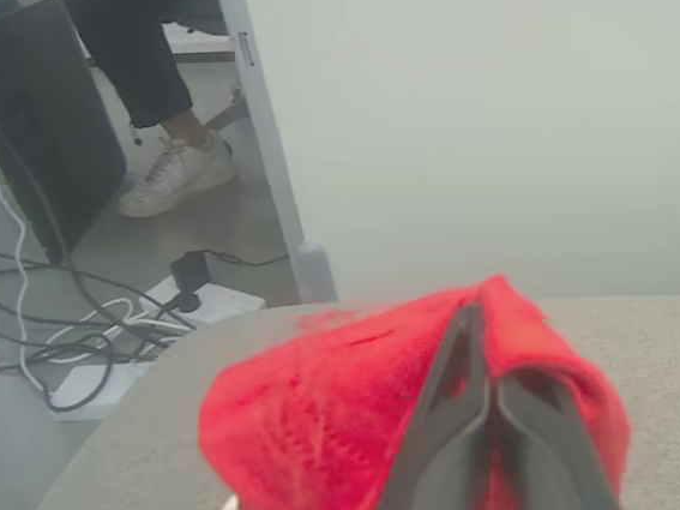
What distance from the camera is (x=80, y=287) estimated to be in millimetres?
1337

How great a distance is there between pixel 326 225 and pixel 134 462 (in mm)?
456

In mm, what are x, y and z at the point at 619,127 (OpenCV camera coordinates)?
(302, -143, 598)

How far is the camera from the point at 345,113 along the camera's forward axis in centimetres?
69.9

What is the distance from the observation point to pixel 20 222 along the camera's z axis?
1.345 metres

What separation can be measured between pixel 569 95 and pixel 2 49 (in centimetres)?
113.4

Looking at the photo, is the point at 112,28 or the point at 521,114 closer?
the point at 521,114

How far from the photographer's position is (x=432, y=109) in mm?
661

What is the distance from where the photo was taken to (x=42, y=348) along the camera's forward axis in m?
1.179

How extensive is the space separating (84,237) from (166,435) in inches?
49.18

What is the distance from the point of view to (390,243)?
77.6 cm

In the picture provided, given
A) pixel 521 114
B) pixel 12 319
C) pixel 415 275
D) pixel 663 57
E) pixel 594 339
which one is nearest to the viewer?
pixel 594 339

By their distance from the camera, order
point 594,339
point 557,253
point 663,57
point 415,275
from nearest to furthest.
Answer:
point 594,339 → point 663,57 → point 557,253 → point 415,275

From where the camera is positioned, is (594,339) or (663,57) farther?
(663,57)

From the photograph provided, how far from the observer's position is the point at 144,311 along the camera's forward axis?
1218 millimetres

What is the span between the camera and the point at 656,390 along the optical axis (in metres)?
0.305

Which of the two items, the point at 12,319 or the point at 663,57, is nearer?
the point at 663,57

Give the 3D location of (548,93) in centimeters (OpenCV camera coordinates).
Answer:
(22.0, -17.6, 60.6)

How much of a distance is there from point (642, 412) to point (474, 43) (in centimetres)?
44.1

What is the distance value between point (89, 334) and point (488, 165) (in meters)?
0.836

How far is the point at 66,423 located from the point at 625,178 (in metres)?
0.917

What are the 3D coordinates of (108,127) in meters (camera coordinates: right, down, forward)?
(-0.561, -0.316, 1.673)

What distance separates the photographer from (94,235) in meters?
1.554
